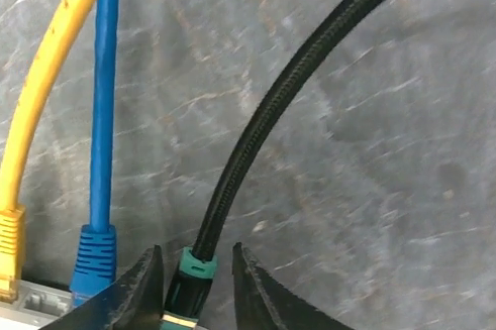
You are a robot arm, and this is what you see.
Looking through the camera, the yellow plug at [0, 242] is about 5.1 in away.
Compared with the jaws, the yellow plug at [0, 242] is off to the left.
